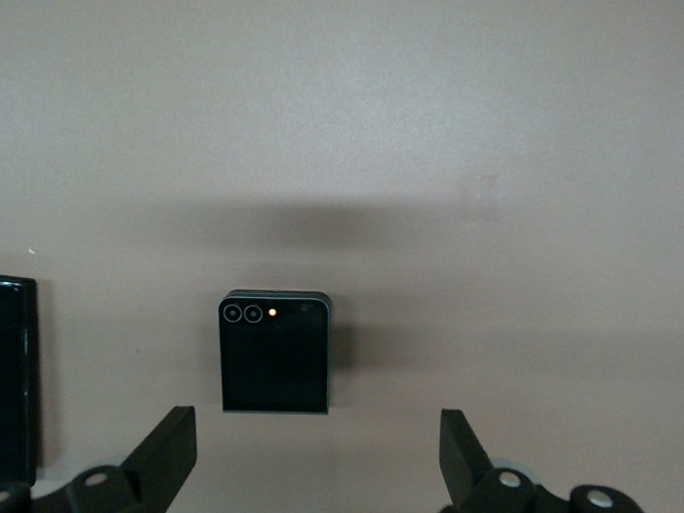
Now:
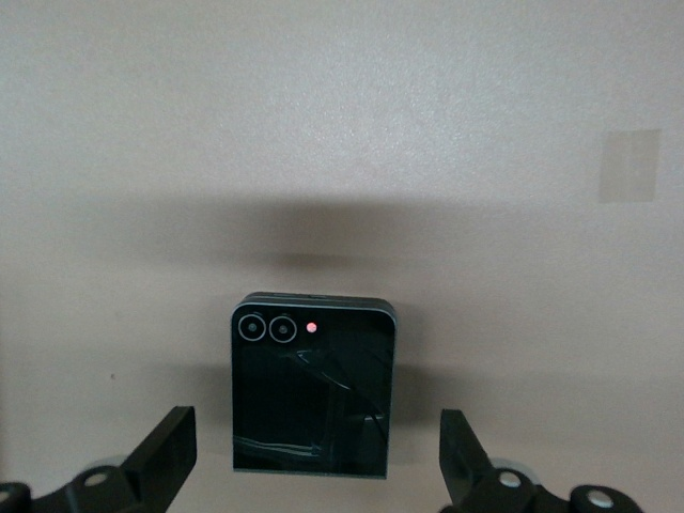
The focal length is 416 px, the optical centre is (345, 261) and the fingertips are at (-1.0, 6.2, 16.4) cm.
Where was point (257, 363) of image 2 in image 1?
[236, 337]
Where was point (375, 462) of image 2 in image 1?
[319, 403]
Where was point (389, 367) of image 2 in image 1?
[325, 337]
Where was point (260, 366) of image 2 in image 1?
[239, 338]
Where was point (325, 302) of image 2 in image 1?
[281, 295]
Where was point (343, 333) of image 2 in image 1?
[294, 315]
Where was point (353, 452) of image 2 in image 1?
[304, 396]
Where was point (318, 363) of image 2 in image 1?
[277, 335]
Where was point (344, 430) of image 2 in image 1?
[298, 381]
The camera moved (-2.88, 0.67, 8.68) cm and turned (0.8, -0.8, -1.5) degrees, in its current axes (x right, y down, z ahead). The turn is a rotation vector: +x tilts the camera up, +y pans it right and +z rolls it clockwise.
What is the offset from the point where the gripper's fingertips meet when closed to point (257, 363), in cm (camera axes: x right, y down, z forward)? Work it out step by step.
In image 1: (236, 337)
Lens distortion: small
With the camera's turn undone = (236, 337) rotated by (-0.8, 0.8, 1.5) degrees = (240, 340)
Parallax in y = 340 - 363 = -23 px
Pixels from centre = 340 - 261 = 79 px
Depth = (focal length · move down - pixels from centre · move ahead) / parallax = (416 · 0.67 - 79 · 8.68) / (-23) = (278.72 - 685.72) / (-23) = -407 / (-23) = 17.7 cm
Right of the camera = (x - centre x) · depth / focal length = (257 - 345) · 17.7 / 416 = -3.7 cm
Down from the camera = (y - centre y) · depth / focal length = (363 - 261) · 17.7 / 416 = 4.3 cm
From the fingertips = (right, down, depth) - fingertips = (-3.7, 4.3, 17.7) - (-1.0, 6.2, 16.4) = (-2.7, -1.9, 1.3) cm
Would closing now pinch that exact spot? maybe
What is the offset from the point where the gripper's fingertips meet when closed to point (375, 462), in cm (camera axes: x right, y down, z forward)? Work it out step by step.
In image 1: (319, 403)
Lens distortion: small
With the camera's turn undone = (319, 403) rotated by (-0.8, 0.8, 1.5) degrees = (321, 409)
Parallax in x = 321 - 375 = -54 px
Pixels from centre = 321 - 345 = -24 px
Depth = (focal length · move right - pixels from centre · move ahead) / parallax = (416 · (-2.88) - (-24) · 8.68) / (-54) = (-1198.08 - (-208.32)) / (-54) = -989.76 / (-54) = 18.3 cm
Right of the camera = (x - centre x) · depth / focal length = (375 - 345) · 18.3 / 416 = 1.3 cm
Down from the camera = (y - centre y) · depth / focal length = (462 - 261) · 18.3 / 416 = 8.8 cm
From the fingertips = (right, down, depth) - fingertips = (1.3, 8.8, 18.3) - (-1.0, 6.2, 16.4) = (2.3, 2.6, 1.9) cm
Would closing now pinch that exact spot? no
